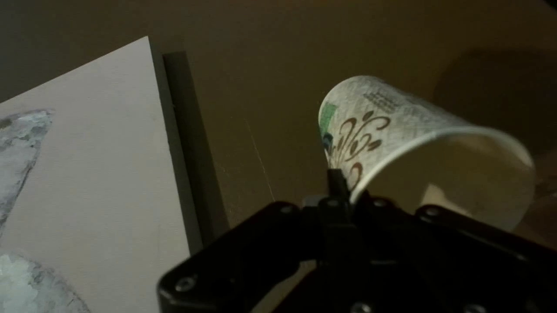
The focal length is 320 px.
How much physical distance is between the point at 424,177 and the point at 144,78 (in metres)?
0.422

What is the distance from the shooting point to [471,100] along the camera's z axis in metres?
0.391

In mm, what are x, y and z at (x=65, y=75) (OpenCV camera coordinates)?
(-356, -136, 530)

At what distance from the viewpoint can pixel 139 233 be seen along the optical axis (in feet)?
1.208

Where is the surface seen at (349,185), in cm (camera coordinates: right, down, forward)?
(3.2, 1.3, 15.0)

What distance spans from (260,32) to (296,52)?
8.2 cm

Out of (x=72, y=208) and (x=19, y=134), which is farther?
(x=19, y=134)

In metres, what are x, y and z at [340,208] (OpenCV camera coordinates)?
(0.024, 0.020, 0.125)

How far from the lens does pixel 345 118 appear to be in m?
0.178

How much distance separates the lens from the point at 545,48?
398 millimetres

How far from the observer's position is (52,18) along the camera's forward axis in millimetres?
692

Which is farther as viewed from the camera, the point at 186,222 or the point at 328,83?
the point at 328,83

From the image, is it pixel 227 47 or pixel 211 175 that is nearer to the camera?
pixel 211 175

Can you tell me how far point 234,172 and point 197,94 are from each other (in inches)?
6.18

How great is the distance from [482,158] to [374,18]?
0.373 metres

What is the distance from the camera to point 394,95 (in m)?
0.173

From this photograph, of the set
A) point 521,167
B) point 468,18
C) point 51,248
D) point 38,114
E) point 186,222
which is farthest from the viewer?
point 38,114

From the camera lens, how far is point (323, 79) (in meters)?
0.454

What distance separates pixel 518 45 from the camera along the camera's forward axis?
40.8 centimetres

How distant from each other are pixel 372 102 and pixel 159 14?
0.572 m

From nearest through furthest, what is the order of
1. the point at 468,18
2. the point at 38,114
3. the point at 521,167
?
the point at 521,167 → the point at 468,18 → the point at 38,114

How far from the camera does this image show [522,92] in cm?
38.0

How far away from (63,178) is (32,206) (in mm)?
53
